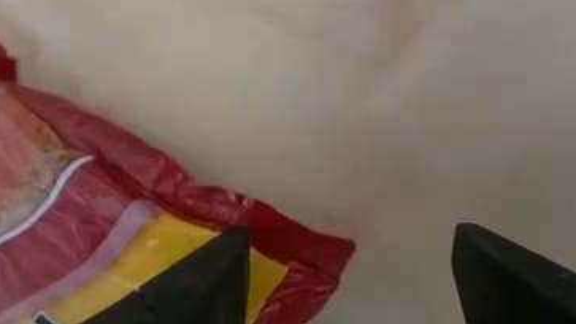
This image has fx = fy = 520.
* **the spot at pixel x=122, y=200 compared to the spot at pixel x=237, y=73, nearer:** the spot at pixel x=122, y=200
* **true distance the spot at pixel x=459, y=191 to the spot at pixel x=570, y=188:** 23 mm
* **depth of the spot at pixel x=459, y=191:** 115 mm
